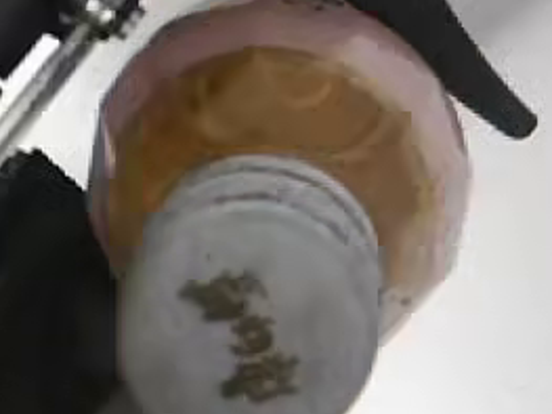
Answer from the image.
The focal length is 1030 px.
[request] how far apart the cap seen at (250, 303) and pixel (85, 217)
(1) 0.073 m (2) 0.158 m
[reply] 1
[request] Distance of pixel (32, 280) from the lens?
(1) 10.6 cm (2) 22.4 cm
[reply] 1
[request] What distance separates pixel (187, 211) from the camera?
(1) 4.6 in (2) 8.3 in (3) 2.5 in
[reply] 1
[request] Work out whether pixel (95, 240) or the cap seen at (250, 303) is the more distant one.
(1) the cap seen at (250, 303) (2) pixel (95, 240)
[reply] 2
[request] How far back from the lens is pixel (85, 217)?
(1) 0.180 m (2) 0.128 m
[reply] 1
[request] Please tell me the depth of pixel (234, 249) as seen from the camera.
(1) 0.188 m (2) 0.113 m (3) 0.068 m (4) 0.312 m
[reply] 2
